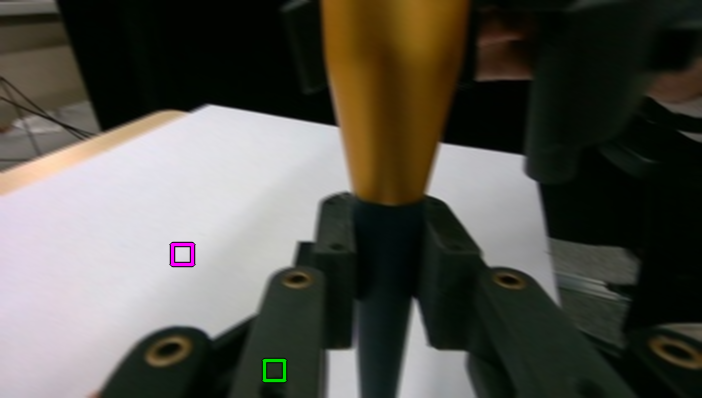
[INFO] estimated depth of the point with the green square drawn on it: 48 mm.
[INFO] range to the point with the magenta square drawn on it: 288 mm.
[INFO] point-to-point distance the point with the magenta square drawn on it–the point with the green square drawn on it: 272 mm.
